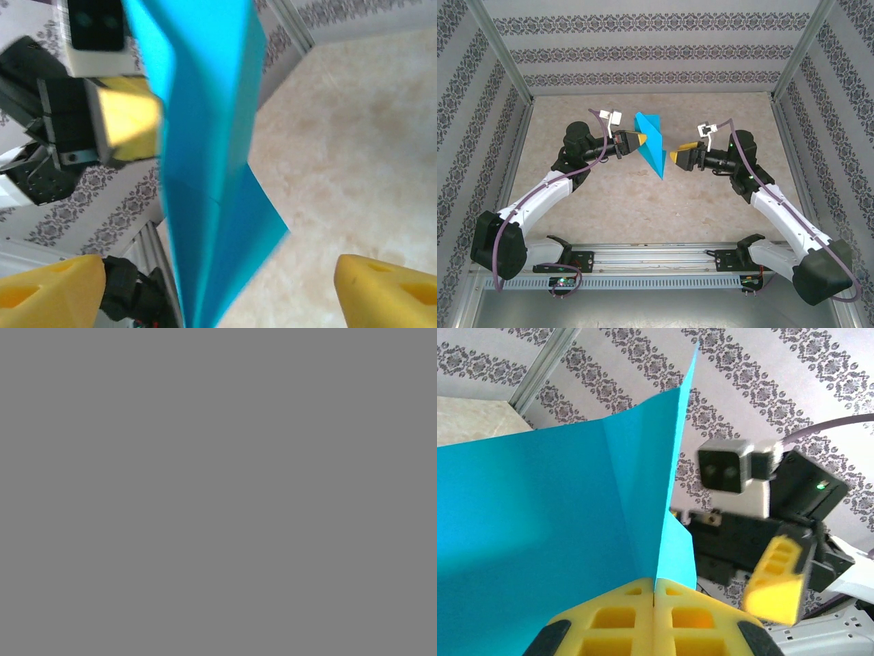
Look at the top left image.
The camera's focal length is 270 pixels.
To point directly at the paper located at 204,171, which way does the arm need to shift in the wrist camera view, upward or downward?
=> Up
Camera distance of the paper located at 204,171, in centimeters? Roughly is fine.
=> 11 cm
